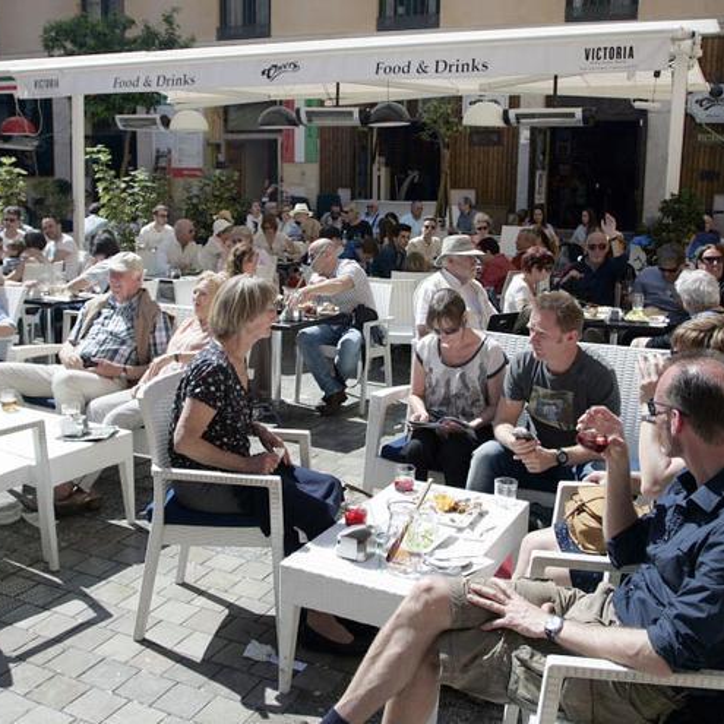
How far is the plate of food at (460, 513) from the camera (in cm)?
339.5
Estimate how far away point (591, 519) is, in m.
3.25
